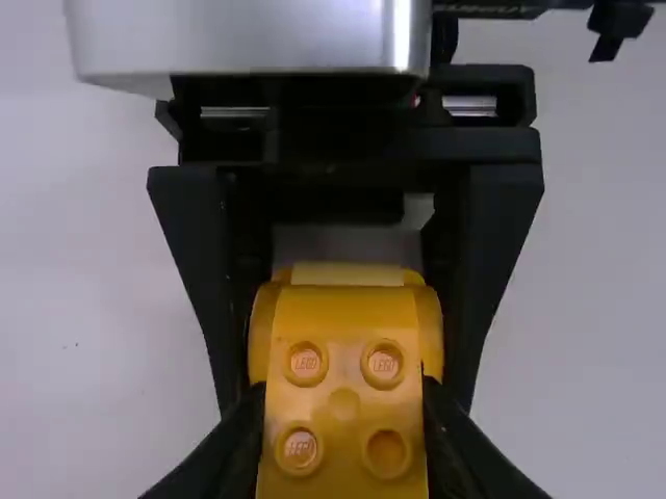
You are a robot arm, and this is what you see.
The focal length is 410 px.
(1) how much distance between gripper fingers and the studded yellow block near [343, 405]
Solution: The studded yellow block near [343, 405] lies roughly 1.4 centimetres from the fingertips.
